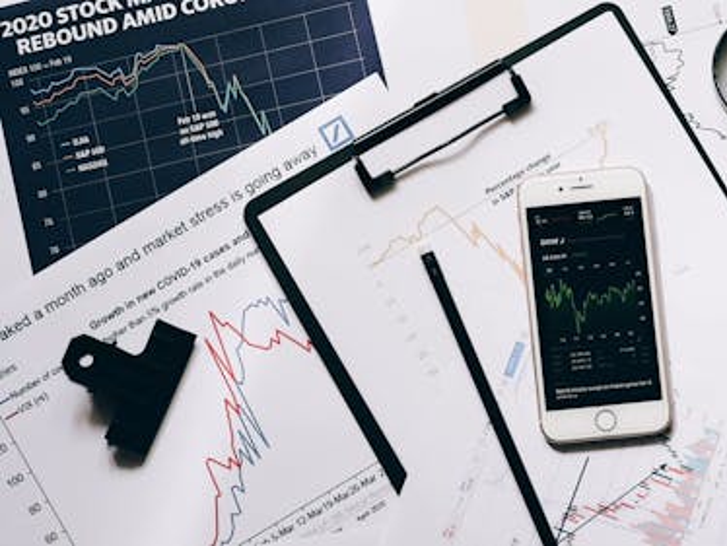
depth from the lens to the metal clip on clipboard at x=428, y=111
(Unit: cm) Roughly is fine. 81 centimetres
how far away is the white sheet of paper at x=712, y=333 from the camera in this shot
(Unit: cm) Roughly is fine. 80 centimetres
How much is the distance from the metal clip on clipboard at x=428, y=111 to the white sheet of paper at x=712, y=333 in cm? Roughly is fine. 18 centimetres
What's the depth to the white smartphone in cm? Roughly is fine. 80 centimetres
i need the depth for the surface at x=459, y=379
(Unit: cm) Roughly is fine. 80 centimetres
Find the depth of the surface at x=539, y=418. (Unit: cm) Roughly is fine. 80 centimetres
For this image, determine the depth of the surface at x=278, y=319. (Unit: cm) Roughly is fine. 81 centimetres
